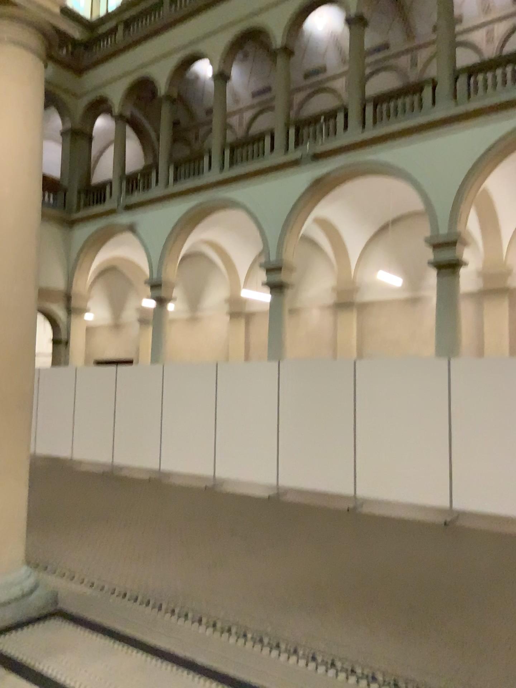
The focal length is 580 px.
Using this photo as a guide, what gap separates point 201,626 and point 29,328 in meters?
2.31

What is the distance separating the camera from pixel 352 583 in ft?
13.9

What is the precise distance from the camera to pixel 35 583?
3.81 m

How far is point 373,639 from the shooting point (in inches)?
141

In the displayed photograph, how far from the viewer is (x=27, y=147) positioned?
4.05 meters

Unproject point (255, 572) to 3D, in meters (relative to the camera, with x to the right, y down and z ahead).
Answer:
(-0.03, 1.78, 4.44)

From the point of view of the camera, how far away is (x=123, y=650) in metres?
3.47

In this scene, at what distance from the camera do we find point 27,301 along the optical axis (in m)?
3.99

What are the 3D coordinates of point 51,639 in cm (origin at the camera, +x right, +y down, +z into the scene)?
(-126, 180, 347)

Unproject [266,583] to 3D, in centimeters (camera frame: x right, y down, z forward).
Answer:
(5, 179, 427)

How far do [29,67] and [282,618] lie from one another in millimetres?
4230

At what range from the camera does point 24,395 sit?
3.96m

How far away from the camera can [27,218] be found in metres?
4.04

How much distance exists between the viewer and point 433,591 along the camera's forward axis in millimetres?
4082
